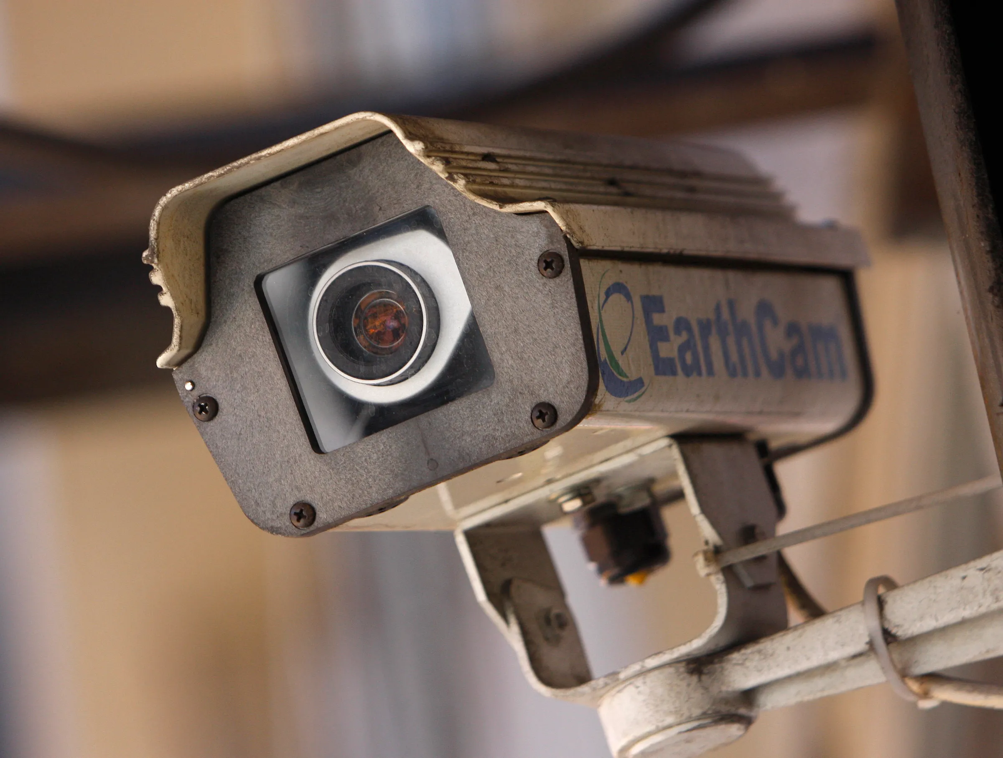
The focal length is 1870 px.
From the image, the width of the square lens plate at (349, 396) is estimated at 2.6 in.
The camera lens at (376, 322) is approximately 1.5 in in width.
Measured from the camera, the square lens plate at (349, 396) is 22.8 in away.
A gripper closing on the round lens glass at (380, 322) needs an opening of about 0.8 in.
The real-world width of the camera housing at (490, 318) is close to 4.7 in.
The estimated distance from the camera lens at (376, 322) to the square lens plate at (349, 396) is 1.0 in.
